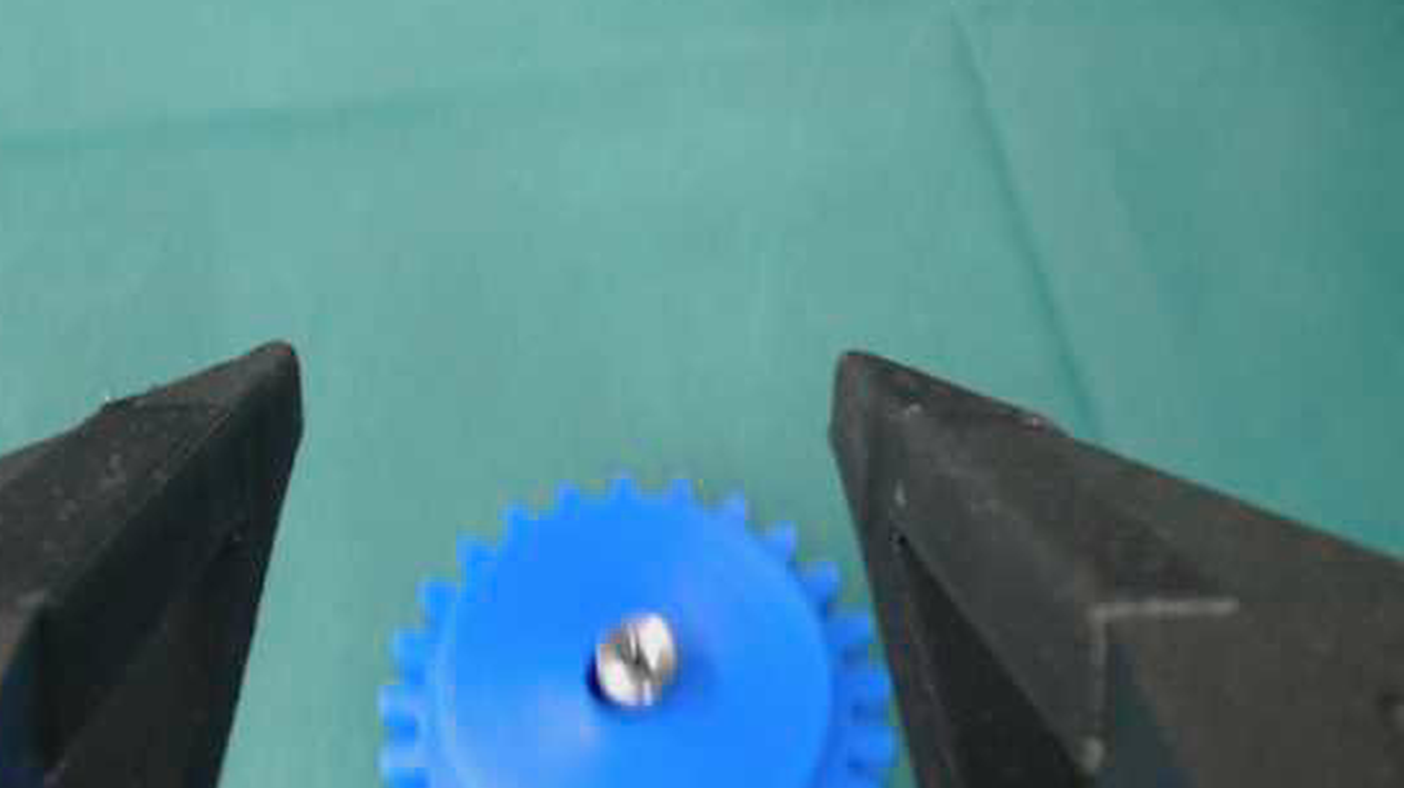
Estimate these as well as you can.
Tell me the distance from the camera to the shaft. Give it in centimeters.
23.8

What does the shaft measure across, in centimeters?
1.3

How far is the gear from me, looking through this camera, in centimeters?
24.1

Please determine how far apart the gear near (637, 730) and the shaft near (632, 663) are. Give it in centimeters.
1.0

